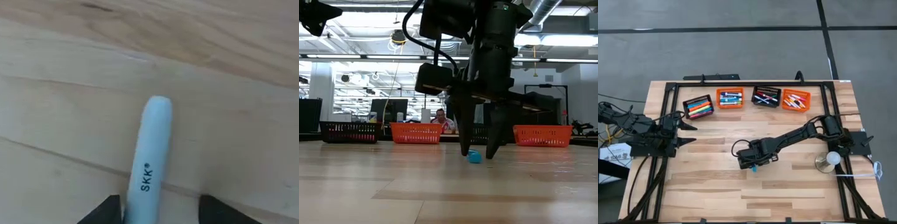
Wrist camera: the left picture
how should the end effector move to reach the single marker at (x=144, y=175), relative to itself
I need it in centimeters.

Left 0.7 centimeters, then up 1.9 centimeters, then back 1.5 centimeters

